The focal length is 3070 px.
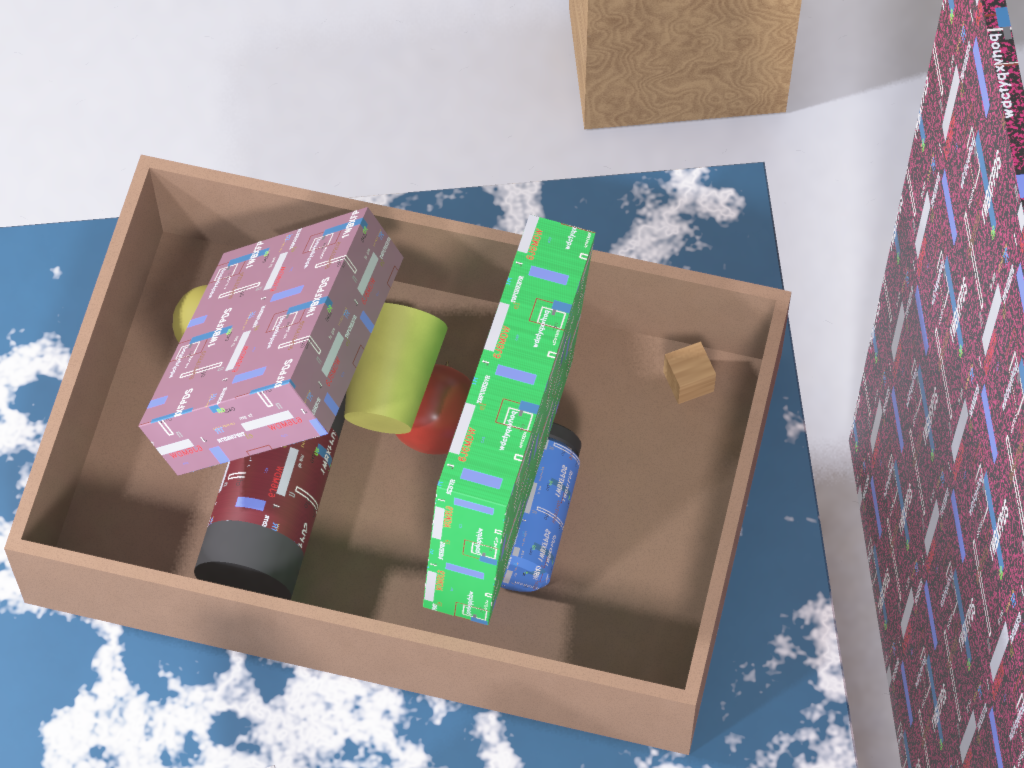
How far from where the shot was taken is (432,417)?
2.703 meters

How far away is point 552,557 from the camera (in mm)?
2675

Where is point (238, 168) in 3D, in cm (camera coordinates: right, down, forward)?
(-32.8, -25.8, 368.0)

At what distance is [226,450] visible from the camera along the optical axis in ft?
8.455

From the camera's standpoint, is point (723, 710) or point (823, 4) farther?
point (823, 4)

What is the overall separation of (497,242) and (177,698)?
49.2 cm

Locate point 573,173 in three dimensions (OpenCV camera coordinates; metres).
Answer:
(0.074, -0.252, 3.675)

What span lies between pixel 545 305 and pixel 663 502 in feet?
0.957

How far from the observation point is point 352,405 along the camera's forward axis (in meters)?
2.656

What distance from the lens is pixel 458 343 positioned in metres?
2.821

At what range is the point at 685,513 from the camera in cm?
274.3

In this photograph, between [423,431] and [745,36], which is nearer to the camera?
[423,431]

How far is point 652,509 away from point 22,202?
1.204 m

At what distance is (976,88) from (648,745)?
2.059ft

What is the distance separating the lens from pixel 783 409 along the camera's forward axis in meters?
2.792

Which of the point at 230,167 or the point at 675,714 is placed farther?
the point at 230,167

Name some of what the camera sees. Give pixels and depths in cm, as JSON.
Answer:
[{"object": "cup", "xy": [394, 369], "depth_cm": 265.0}]

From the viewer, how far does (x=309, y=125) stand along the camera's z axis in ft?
12.161
